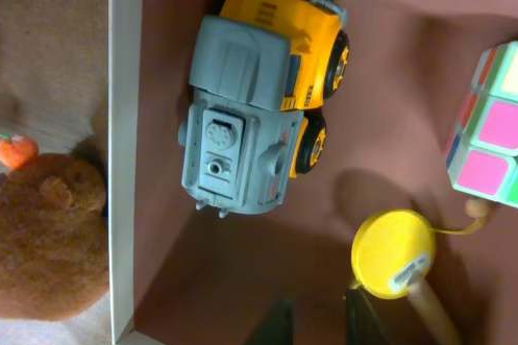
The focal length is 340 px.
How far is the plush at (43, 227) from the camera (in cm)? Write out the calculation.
True size ≈ 10.9 cm
Endpoints: (43, 154), (43, 319)
Size in the image = 319 - 154 = 165 px
Depth = focal length × true size / size in the image = 340 × 10.9 / 165 = 22.5 cm
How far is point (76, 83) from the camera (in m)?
0.242
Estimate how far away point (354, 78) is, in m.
0.187
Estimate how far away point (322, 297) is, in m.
0.238
